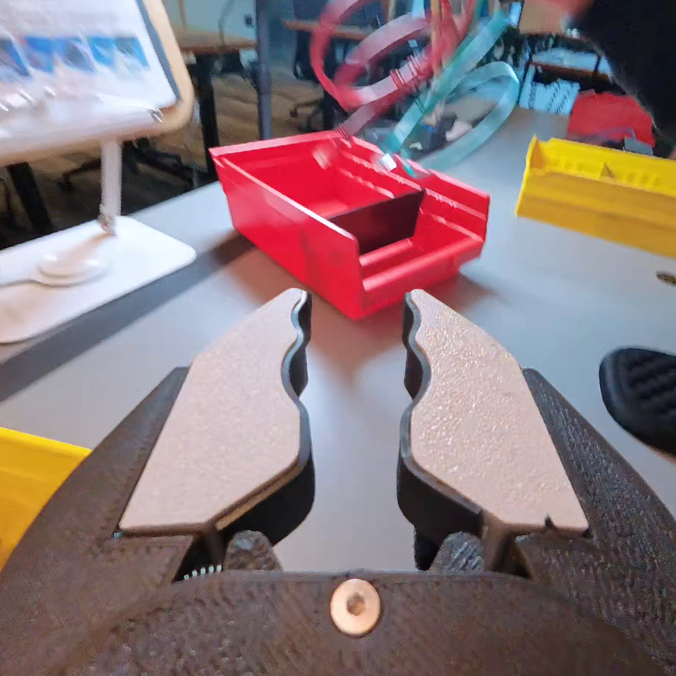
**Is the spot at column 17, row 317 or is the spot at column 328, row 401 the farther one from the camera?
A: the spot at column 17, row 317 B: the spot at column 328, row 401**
A

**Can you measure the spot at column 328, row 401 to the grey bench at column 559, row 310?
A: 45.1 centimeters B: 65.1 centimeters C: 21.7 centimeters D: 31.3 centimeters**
D

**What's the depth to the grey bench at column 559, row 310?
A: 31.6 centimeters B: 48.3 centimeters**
B

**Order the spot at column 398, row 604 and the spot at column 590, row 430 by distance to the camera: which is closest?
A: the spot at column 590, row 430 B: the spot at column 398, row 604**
B

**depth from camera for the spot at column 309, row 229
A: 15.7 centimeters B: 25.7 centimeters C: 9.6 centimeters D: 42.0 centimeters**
D

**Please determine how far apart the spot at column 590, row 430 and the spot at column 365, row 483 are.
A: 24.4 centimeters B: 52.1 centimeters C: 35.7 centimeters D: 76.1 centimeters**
A

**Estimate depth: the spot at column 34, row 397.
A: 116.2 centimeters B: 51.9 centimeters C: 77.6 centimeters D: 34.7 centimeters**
D

